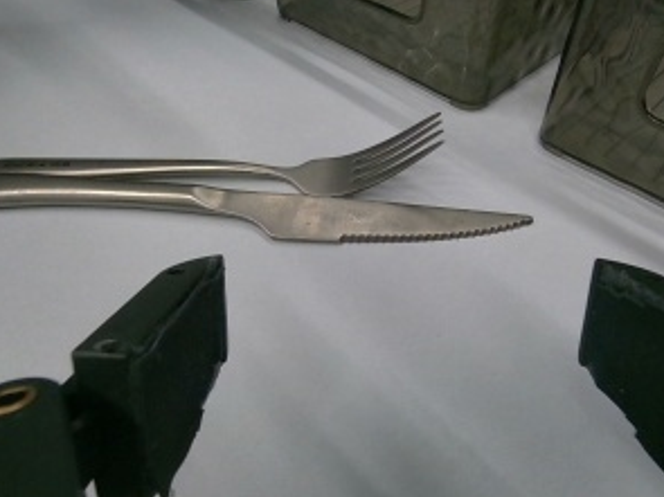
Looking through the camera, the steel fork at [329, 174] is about 19.6 cm away.
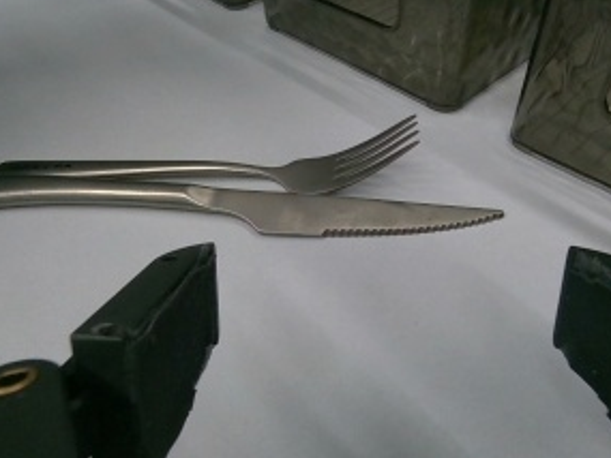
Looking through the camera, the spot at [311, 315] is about 15.7 cm away.
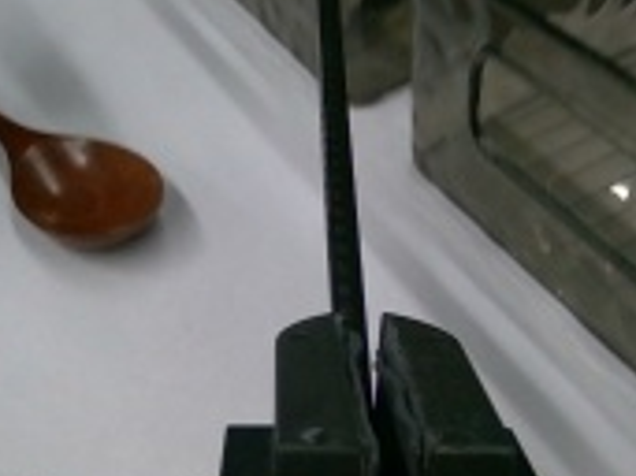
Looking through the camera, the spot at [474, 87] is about 21.5 cm away.
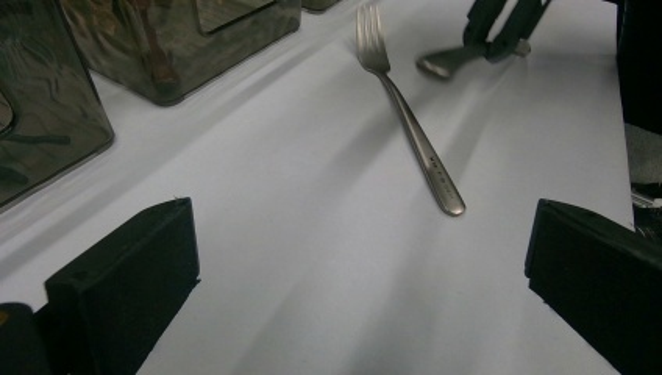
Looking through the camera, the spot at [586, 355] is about 13.7 cm away.
